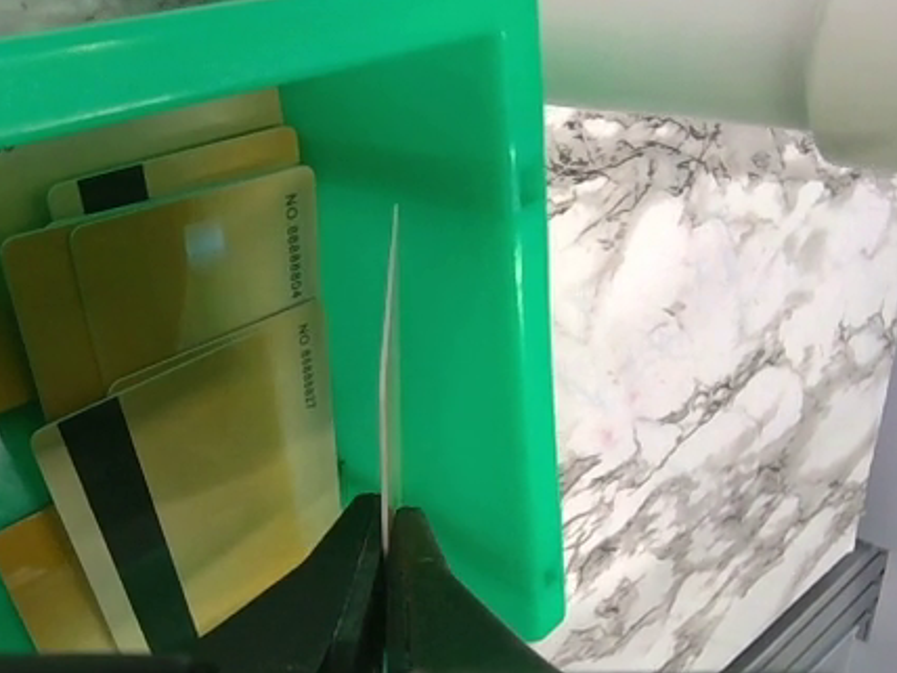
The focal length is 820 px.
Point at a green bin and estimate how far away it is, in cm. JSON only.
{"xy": [405, 76], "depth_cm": 14.3}
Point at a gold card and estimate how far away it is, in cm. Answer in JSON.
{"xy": [183, 271], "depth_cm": 16.4}
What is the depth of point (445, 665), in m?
0.077
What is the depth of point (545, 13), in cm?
15.3
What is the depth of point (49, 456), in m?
0.161
